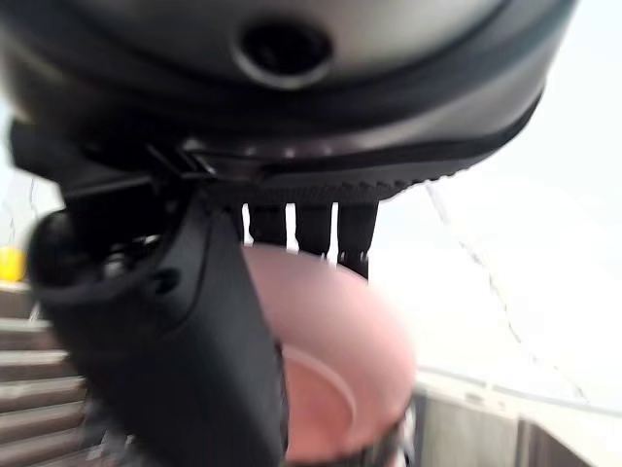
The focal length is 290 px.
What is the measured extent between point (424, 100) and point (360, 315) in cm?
7.3

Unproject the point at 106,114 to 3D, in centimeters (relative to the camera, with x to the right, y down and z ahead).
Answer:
(-3.4, -2.2, 4.9)

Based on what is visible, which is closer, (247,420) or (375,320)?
(247,420)

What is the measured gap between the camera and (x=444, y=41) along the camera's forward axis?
1.81 inches

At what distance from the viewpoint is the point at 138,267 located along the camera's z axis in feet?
0.169

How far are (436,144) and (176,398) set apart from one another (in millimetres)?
76

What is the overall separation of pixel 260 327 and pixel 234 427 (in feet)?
0.078

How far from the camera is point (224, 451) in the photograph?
0.073m

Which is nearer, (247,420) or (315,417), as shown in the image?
(247,420)

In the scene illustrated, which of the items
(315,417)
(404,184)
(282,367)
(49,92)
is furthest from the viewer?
(315,417)

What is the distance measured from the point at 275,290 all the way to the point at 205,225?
49 mm

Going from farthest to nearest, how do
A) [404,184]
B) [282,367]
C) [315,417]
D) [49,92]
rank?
[315,417] → [282,367] → [404,184] → [49,92]

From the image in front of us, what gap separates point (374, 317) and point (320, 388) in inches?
1.37

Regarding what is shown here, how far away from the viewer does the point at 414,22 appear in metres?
0.043

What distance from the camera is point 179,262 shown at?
5.4cm

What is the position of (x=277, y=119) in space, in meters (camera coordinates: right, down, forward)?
(-0.006, -0.022, 0.052)

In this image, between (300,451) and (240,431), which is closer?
(240,431)

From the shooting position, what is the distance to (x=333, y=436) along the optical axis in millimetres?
122

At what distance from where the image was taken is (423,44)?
4.6 centimetres

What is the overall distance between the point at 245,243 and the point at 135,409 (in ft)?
0.208

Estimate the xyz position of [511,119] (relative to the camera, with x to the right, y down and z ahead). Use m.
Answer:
(0.041, -0.026, 0.060)

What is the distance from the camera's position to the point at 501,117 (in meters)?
0.059

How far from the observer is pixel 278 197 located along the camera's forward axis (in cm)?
7.1
